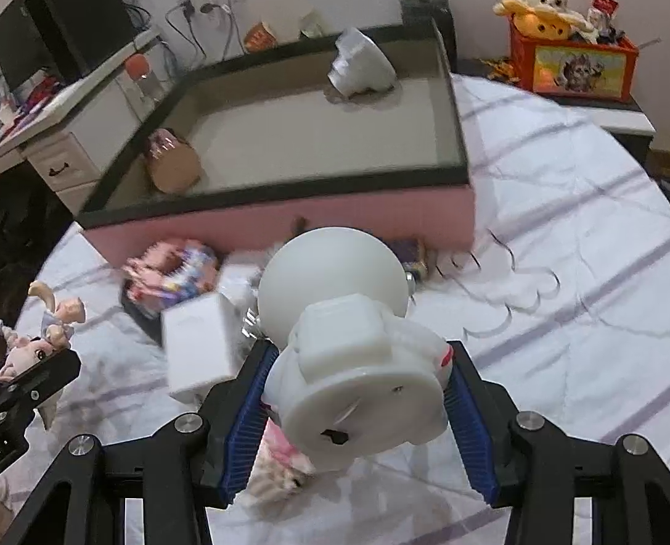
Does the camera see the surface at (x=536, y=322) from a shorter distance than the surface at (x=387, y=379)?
No.
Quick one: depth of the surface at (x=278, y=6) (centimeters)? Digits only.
94.9
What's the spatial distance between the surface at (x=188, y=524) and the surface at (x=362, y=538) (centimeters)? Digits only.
11.7
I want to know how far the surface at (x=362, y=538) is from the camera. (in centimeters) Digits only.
13.4
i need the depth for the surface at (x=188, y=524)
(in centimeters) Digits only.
4.9
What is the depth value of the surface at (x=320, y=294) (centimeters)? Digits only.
9.9
